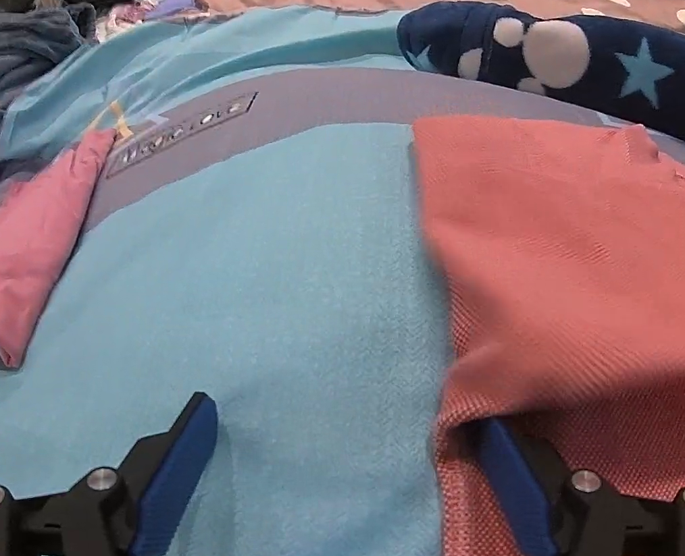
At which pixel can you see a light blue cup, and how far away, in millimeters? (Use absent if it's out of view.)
absent
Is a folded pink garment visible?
Yes.
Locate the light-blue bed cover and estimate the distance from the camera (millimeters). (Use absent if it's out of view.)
(273,299), 150 millimetres
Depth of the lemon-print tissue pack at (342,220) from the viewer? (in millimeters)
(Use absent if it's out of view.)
absent
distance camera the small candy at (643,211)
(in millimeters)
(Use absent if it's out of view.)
absent
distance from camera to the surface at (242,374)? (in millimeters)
131 millimetres.
